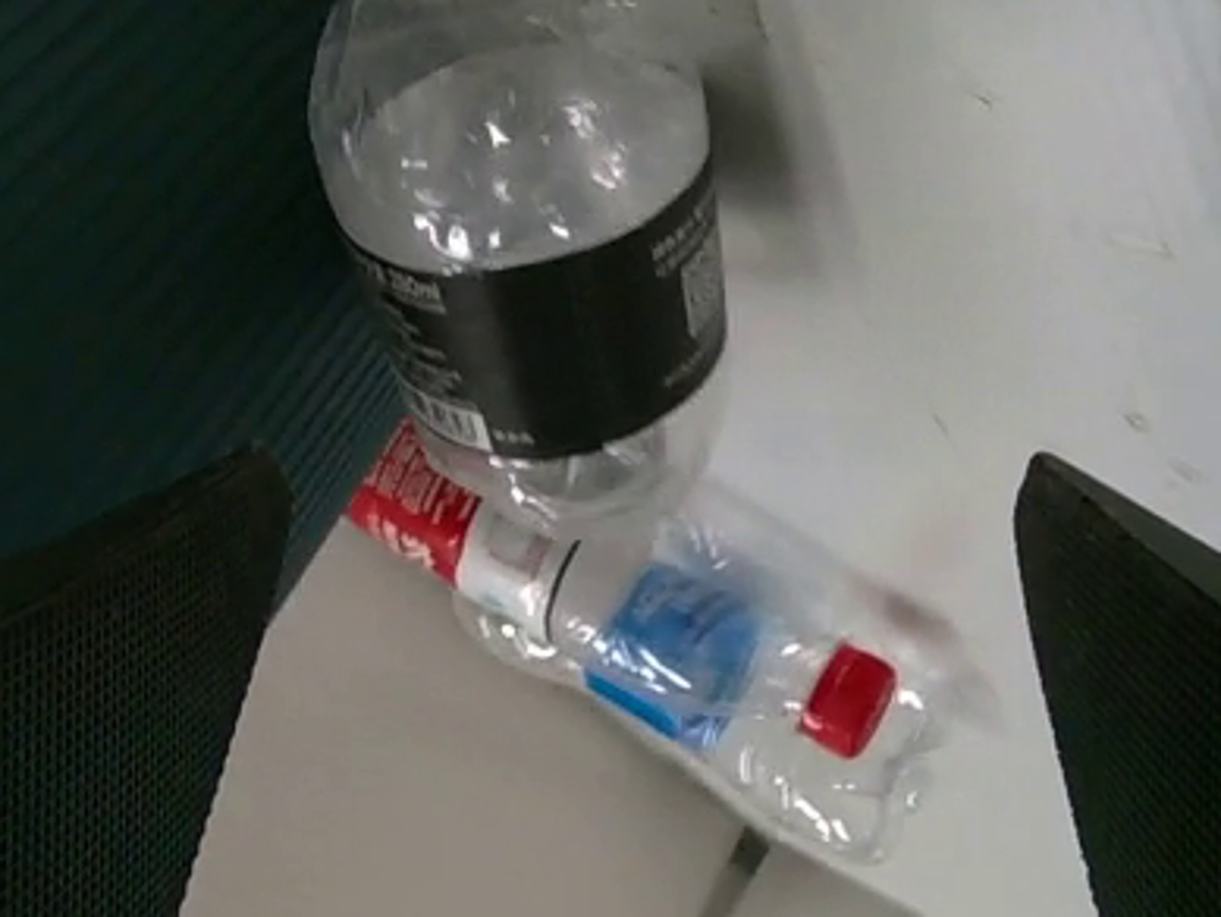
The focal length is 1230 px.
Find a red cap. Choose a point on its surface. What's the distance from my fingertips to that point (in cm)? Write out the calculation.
Where the fingertips would meet: at (651, 470), depth ~ 14.9 cm
Red cap: at (852, 692), depth ~ 36.7 cm
Forward = object depth - fingertip depth = 36.7 - 14.9 = 21.8 cm
Right of the fingertips ~ 5.1 cm
Down from the fingertips ~ 9.1 cm
Distance = sqrt(forward**2 + right**2 + down**2) = sqrt(21.8**2 + 5.1**2 + 9.1**2) = 24.2 cm
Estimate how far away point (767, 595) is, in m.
0.412
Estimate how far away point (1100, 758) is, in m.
0.119
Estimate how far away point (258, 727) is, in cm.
76.5
